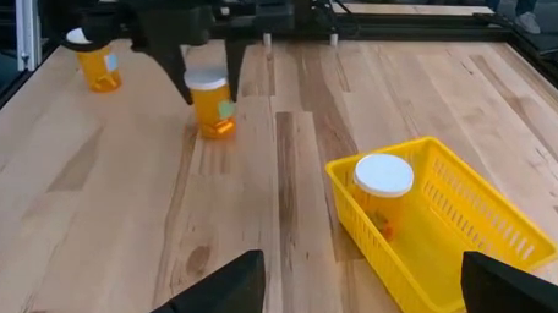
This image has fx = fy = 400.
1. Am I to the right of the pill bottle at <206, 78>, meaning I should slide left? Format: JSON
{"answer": true}
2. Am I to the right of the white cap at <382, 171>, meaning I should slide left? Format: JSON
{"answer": false}
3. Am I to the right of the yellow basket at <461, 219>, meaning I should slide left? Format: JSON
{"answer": false}
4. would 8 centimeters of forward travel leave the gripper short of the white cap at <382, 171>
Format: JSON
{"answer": true}
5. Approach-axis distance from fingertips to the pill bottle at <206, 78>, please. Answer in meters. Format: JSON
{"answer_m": 0.308}
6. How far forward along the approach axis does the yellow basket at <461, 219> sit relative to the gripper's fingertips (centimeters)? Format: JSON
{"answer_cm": 22.2}
